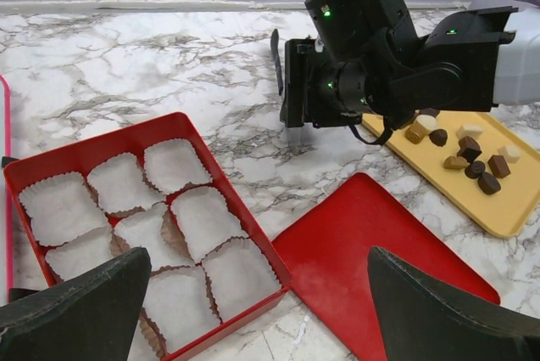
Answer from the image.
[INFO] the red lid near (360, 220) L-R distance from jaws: Right: 12.2 centimeters.
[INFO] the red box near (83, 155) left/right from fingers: Left: 20.5 centimeters.
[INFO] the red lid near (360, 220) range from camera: 48.7 centimeters.
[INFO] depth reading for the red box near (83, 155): 40.7 centimeters.
